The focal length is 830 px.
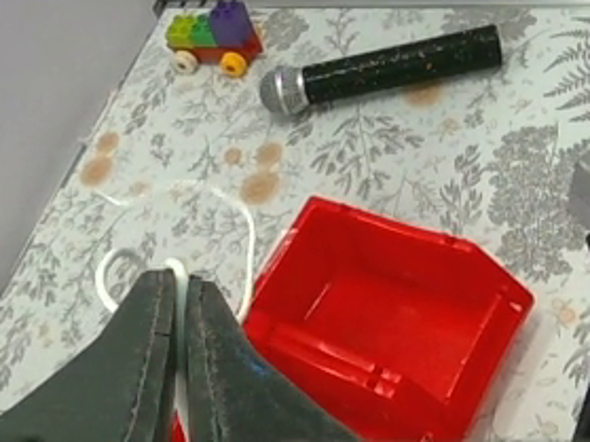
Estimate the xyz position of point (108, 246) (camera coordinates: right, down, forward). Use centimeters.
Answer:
(-18.8, 2.6, 82.6)

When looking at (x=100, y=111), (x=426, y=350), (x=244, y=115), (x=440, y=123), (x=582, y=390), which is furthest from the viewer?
(x=100, y=111)

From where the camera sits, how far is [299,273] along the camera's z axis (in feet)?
2.24

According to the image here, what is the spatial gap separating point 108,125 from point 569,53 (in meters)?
0.48

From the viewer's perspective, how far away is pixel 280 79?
32.07 inches

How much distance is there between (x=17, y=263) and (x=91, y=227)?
9.3 cm

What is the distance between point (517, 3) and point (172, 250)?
0.43 meters

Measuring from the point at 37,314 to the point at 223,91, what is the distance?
0.31 m

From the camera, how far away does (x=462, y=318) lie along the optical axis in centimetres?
67.0

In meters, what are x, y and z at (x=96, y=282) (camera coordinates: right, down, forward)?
(-0.196, 0.060, 0.805)

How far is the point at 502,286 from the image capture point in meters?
0.62

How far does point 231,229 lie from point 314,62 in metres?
0.21

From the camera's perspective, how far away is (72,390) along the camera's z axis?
90mm

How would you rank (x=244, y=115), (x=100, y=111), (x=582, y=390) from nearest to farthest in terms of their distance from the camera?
(x=582, y=390), (x=244, y=115), (x=100, y=111)

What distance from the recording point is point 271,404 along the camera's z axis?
0.09 meters

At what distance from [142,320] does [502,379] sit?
0.56 m

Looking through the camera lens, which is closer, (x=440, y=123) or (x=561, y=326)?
(x=561, y=326)

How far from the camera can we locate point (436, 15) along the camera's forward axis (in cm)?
86.6

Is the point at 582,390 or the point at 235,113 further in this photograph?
the point at 235,113

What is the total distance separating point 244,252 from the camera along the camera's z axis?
77.1cm

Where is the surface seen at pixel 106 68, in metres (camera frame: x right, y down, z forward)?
(-0.224, -0.182, 0.967)

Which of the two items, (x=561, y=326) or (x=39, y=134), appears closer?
(x=561, y=326)

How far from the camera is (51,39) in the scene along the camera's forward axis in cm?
87.8
